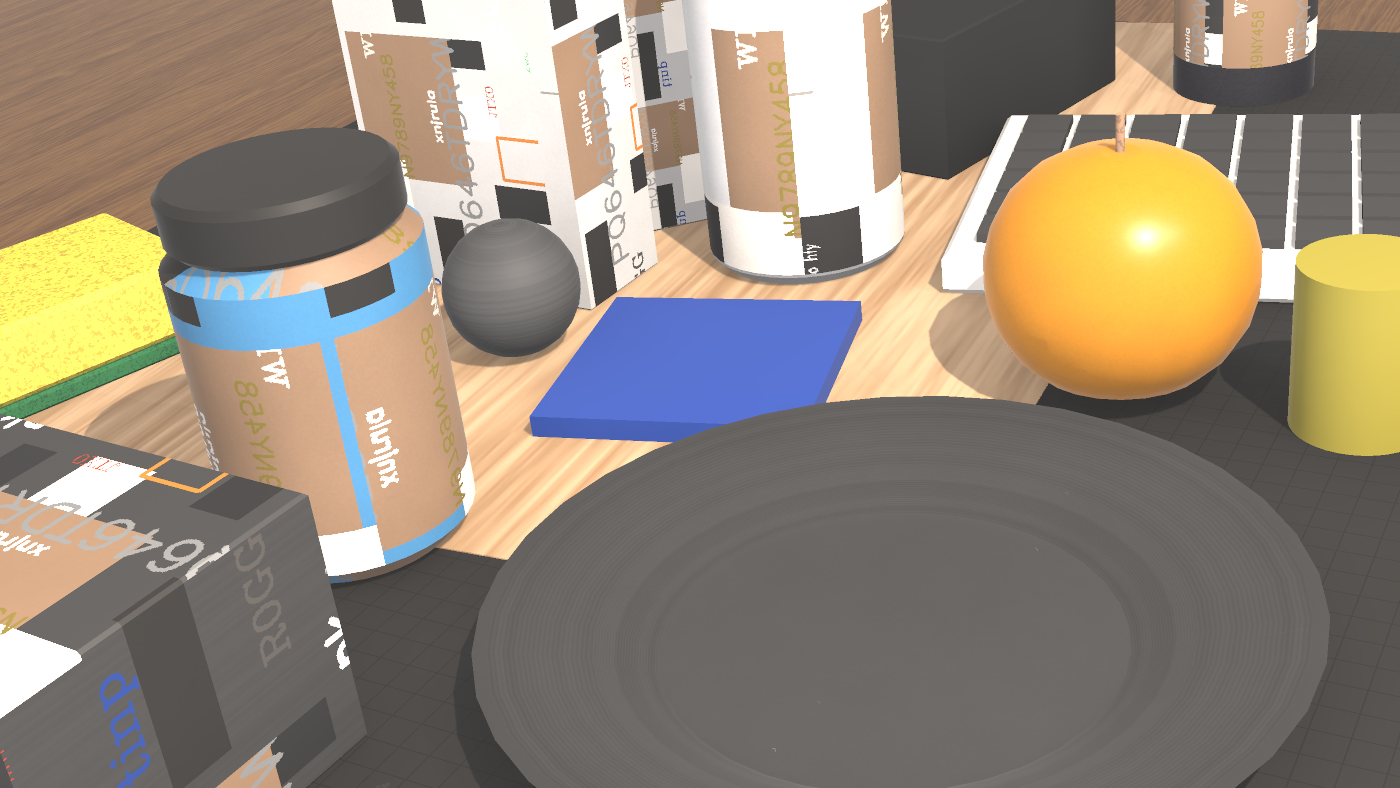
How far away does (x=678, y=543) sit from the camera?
16.82 inches

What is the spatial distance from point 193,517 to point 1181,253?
24.7 cm

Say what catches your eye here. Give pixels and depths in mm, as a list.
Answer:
- jar (318, 338): 408 mm
- tile (696, 366): 516 mm

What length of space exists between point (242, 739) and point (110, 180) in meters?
2.801

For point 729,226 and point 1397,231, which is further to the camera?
point 729,226

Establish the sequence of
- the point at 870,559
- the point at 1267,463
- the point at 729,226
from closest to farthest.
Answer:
the point at 870,559 < the point at 1267,463 < the point at 729,226

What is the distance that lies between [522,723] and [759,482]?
4.26 inches

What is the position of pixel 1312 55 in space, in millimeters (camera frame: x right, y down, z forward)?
(236, -130, 679)

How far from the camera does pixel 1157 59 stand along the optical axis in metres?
0.738

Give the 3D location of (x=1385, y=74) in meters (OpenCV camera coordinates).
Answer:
(0.269, -0.126, 0.692)

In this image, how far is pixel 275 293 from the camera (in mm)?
402

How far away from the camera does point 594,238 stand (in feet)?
1.866

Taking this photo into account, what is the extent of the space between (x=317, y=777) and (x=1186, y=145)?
373 mm

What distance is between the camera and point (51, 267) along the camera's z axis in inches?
22.74

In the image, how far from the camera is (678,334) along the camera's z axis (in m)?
0.536

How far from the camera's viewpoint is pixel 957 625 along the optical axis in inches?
15.45

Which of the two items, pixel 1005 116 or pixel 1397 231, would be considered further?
pixel 1005 116

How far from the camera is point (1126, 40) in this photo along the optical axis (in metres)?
0.765
